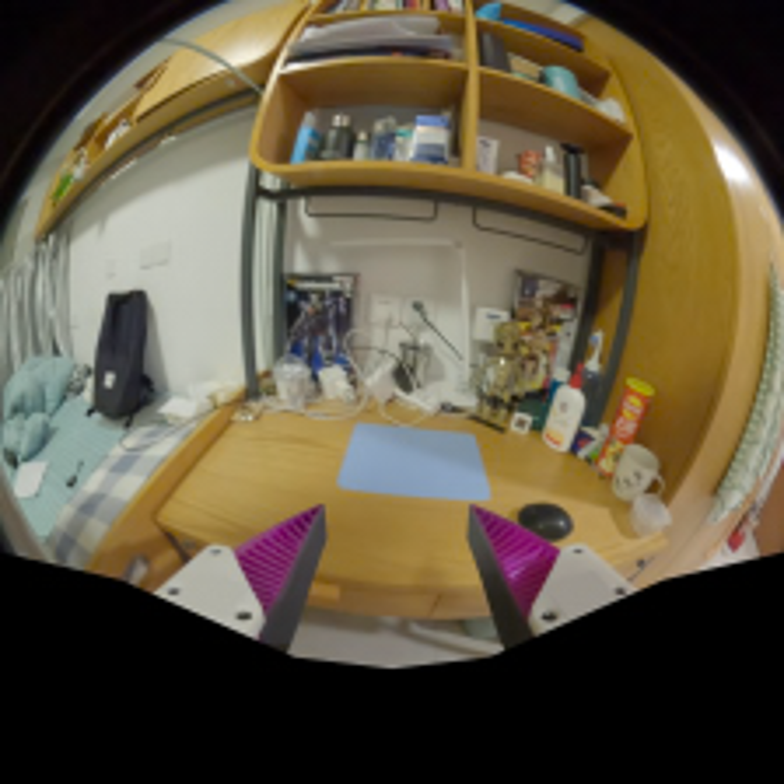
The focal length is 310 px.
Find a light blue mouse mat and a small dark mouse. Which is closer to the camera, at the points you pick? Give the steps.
Light blue mouse mat: pixel (414, 460), depth ≈ 57.6 cm
Small dark mouse: pixel (544, 526), depth ≈ 39.3 cm
Comparison: 39.3 < 57.6
Closer: small dark mouse
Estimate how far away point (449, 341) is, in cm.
84.6
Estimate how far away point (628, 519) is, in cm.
40.5
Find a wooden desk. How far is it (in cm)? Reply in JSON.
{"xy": [264, 474], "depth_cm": 50.5}
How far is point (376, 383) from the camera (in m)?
0.731
